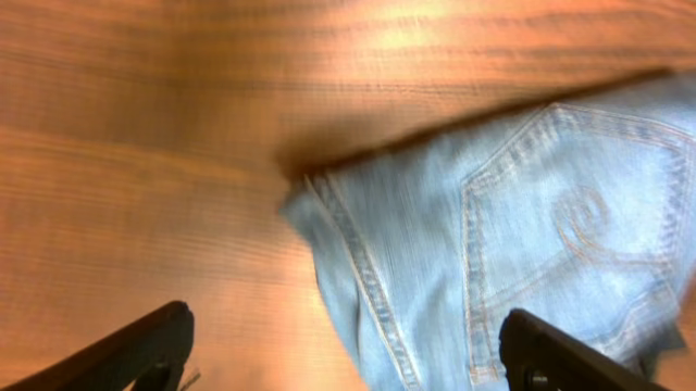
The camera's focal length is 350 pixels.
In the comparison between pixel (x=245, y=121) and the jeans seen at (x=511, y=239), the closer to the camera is pixel (x=245, y=121).
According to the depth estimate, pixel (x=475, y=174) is 0.211m from the camera.
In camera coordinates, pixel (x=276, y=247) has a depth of 0.217m.
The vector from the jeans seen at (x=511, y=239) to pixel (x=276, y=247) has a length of 0.152m.
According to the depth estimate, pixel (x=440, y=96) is 0.191m from the camera.
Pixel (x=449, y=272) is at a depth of 0.237m.
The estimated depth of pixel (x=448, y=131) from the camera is 0.199m.
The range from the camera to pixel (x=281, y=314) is 0.236m.
